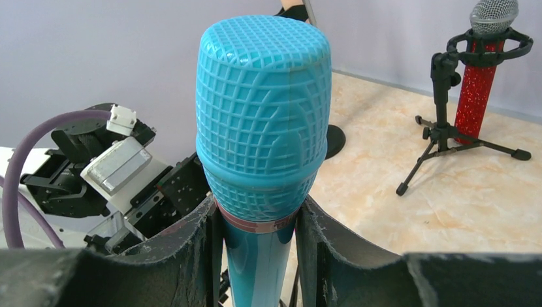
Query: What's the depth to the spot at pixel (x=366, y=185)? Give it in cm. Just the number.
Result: 52.3
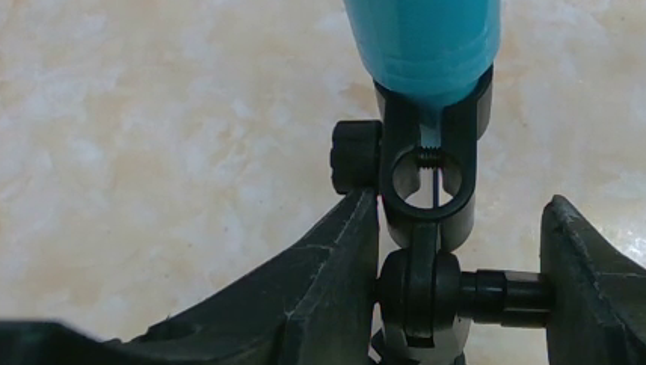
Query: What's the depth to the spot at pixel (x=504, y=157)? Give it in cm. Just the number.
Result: 33.5
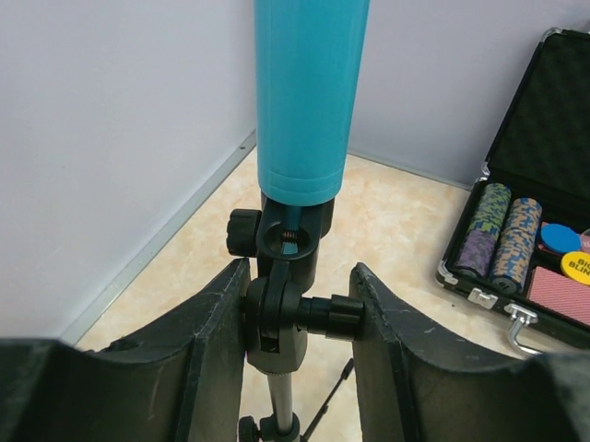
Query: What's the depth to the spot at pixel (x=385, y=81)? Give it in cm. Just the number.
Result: 65.2
